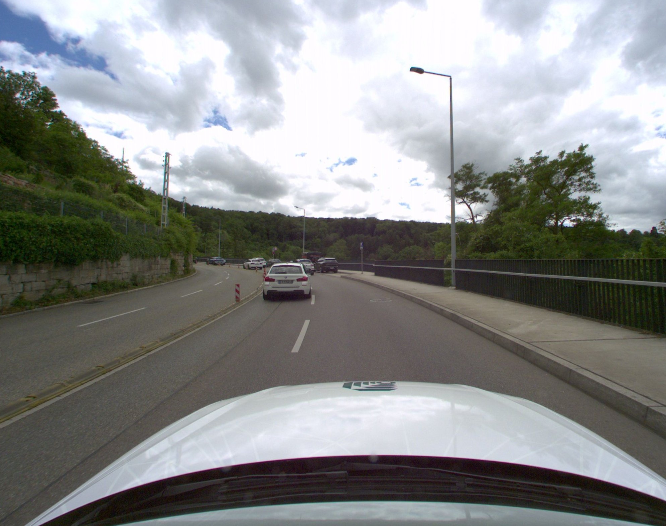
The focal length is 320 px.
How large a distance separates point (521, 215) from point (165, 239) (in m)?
22.8

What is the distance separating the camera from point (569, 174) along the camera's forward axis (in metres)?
14.7

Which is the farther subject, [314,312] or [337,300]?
[337,300]

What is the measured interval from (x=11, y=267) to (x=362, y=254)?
23.7 meters

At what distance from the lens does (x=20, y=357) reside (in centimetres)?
619

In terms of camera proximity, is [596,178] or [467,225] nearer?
[596,178]

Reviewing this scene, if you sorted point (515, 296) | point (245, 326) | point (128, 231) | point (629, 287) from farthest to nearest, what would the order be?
point (128, 231)
point (515, 296)
point (245, 326)
point (629, 287)

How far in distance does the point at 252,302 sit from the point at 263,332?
5291mm

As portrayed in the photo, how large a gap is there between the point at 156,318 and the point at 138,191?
24.8 m

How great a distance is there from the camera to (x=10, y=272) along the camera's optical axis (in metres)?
11.1

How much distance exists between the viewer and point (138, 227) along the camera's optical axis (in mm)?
20230

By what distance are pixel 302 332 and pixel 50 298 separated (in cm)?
1077

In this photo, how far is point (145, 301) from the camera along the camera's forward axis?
13813mm

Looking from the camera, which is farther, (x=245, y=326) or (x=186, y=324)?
(x=186, y=324)

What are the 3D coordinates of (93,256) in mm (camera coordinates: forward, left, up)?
(14704, 9895, 276)

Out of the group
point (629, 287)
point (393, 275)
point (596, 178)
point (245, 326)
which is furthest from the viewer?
point (393, 275)

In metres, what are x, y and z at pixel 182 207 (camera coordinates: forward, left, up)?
(44.61, 19.37, 7.16)

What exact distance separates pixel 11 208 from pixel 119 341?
27.7 ft

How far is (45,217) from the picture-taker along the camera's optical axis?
12093 millimetres

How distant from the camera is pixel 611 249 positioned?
14.0m

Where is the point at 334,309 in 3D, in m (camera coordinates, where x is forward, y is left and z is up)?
(10.11, -0.09, -1.43)

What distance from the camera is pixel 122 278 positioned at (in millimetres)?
17370

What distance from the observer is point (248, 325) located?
26.9 ft
